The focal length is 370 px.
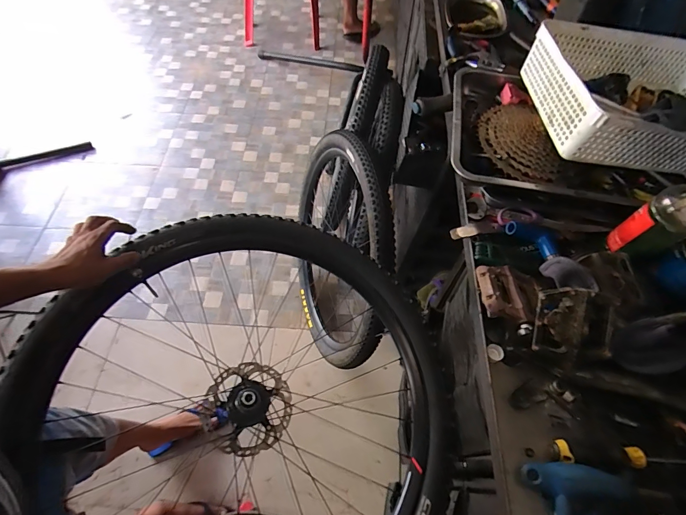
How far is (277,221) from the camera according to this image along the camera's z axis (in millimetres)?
768

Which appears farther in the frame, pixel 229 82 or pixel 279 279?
pixel 229 82

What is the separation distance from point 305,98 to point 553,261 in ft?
6.080

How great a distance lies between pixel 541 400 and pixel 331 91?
1.963 m

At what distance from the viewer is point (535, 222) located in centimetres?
60.3

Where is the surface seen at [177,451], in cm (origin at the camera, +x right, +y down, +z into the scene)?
(-53.4, 62.6, 119.6)

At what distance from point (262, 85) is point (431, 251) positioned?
1458 millimetres

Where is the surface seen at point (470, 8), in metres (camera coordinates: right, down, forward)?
(0.334, -0.649, 0.967)

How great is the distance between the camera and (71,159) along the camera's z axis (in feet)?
5.927

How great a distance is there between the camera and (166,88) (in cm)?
210.2

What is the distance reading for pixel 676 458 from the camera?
443 mm

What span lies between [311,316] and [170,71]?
5.672 ft

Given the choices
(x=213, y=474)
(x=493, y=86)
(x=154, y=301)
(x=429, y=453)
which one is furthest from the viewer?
(x=154, y=301)

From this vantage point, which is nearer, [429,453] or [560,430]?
[560,430]

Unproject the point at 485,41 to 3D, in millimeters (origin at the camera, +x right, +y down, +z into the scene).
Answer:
(338, -512, 878)

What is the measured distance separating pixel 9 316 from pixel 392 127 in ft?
5.098

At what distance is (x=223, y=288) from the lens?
1.502m

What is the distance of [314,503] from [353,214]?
0.886 m

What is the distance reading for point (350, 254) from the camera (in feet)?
2.532

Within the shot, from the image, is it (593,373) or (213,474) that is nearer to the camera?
(593,373)

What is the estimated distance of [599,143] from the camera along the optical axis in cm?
50.5

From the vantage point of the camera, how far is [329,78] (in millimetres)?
2100

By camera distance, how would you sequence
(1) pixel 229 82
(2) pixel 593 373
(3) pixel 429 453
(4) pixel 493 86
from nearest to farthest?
(2) pixel 593 373 → (3) pixel 429 453 → (4) pixel 493 86 → (1) pixel 229 82
